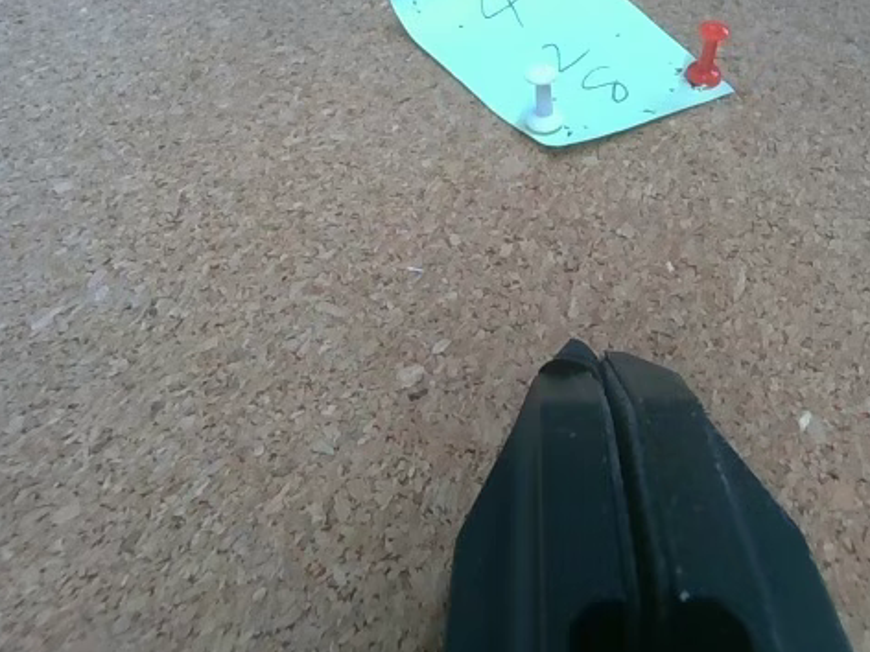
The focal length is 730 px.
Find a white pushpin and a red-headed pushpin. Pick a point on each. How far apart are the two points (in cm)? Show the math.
White pushpin: pixel (542, 118), depth ≈ 15.3 cm
Red-headed pushpin: pixel (701, 72), depth ≈ 16.2 cm
Offset in the image plane ≈ 3.8 cm
Depth offset = 16.2 - 15.3 = 0.9 cm
Total distance = sqrt(offset in the image plane^2 + depth offset^2) = sqrt(3.8^2 + 0.9^2) = 3.9 cm
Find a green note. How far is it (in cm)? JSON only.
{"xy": [505, 2], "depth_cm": 18.3}
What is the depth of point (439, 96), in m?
0.160
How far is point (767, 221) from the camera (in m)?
0.133
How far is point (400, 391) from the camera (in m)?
0.106
